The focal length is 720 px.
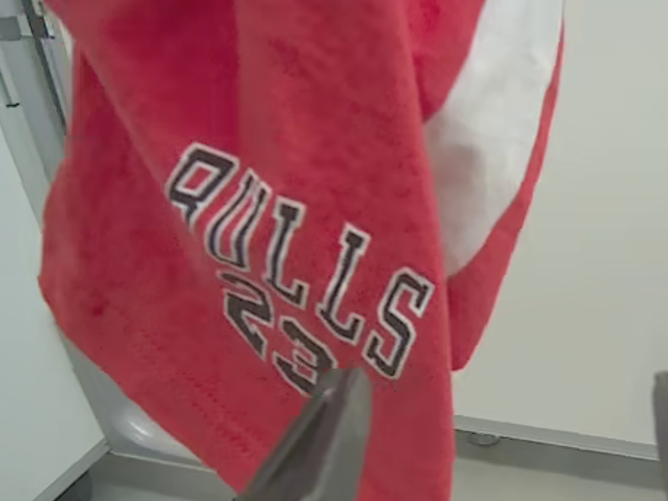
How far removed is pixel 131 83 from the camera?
0.150m

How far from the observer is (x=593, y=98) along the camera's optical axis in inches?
22.89

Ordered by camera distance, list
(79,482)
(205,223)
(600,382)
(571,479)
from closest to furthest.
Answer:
(205,223) < (600,382) < (571,479) < (79,482)

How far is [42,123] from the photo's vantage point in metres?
0.766

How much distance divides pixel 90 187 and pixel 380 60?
0.075 meters

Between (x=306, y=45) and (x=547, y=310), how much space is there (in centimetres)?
59.1

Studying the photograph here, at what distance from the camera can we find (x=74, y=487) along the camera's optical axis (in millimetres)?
851

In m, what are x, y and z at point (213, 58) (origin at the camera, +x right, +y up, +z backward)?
(-0.022, 0.036, -0.149)

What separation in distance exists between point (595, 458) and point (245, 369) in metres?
0.735

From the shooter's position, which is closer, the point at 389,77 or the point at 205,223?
the point at 389,77

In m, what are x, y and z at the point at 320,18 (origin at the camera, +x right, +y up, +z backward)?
(-0.002, 0.040, -0.131)

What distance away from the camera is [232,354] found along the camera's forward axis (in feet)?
0.552

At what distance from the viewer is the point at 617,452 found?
0.700 m

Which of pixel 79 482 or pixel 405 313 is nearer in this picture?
pixel 405 313

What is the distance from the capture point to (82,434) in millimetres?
802

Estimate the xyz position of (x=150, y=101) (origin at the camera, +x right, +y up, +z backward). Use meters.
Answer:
(-0.034, 0.028, -0.151)

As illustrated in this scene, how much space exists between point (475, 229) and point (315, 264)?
0.112 ft

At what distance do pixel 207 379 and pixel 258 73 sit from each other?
0.073m

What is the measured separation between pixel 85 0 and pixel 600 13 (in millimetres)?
498

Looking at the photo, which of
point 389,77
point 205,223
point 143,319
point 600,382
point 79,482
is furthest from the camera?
point 79,482

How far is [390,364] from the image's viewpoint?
0.153 meters

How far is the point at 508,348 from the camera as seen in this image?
0.713 meters

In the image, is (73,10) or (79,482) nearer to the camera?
(73,10)
